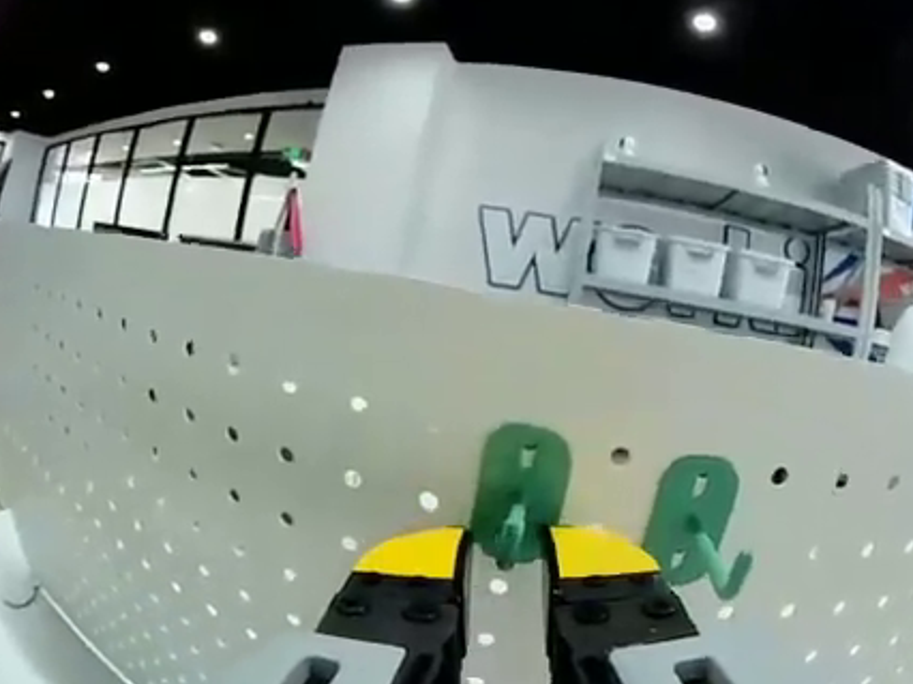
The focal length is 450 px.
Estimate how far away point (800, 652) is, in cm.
11.1
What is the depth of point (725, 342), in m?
0.115
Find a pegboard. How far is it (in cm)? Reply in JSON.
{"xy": [200, 432], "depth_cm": 14.2}
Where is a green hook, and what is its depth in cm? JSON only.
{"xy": [517, 496], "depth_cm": 12.3}
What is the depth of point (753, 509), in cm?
11.4
